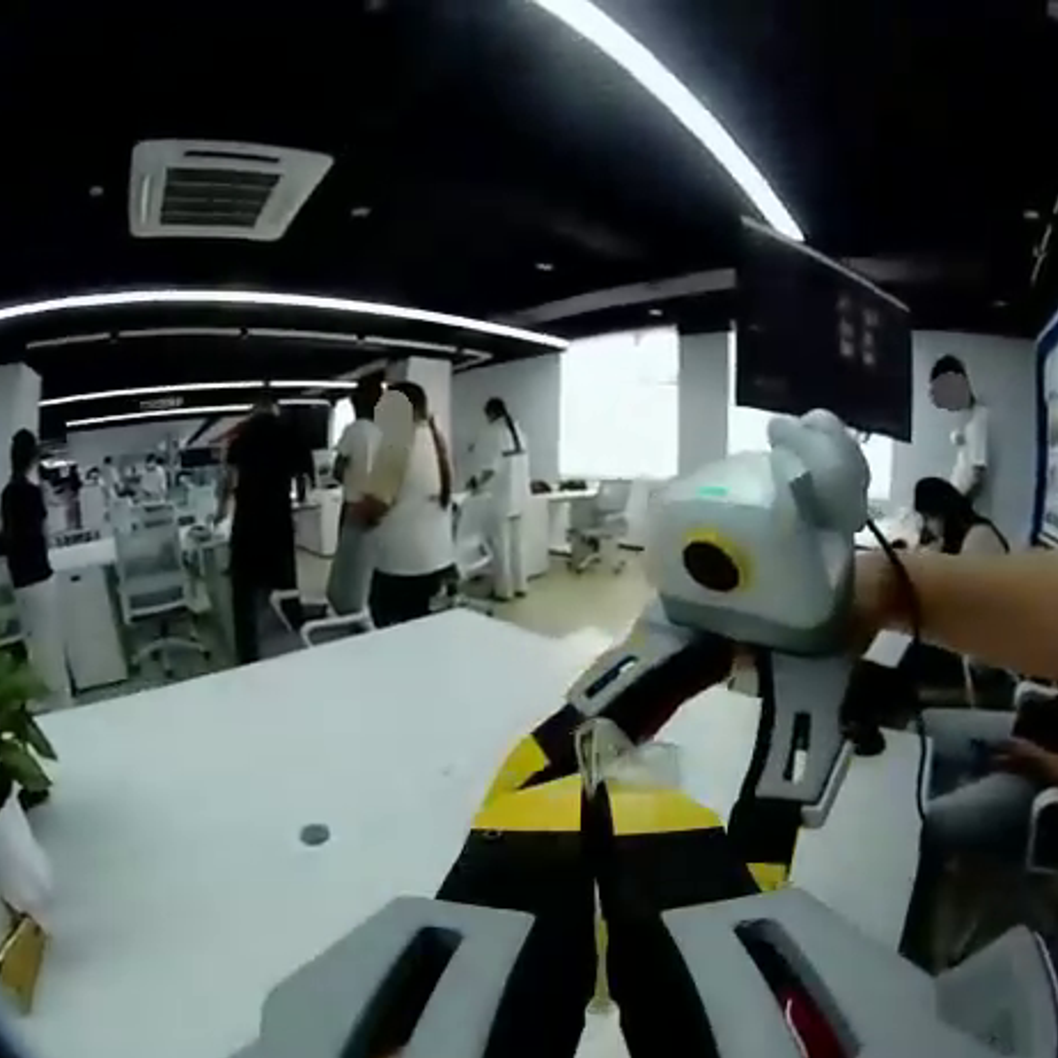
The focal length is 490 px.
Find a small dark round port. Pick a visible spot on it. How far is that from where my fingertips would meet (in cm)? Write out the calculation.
Where the fingertips would meet: at (580, 738), depth ≈ 12.4 cm
Small dark round port: at (710, 563), depth ≈ 16.5 cm
Forward = object depth − fingertip depth = 16.5 − 12.4 = 4.1 cm
Right of the fingertips ≈ 4.4 cm
Down from the fingertips ≈ -4.6 cm
Total distance = √(forward² + right² + down²) = √(4.1² + 4.4² + (-4.6)²) = 7.6 cm
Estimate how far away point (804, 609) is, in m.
0.15
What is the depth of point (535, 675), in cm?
93.7
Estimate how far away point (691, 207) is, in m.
2.70
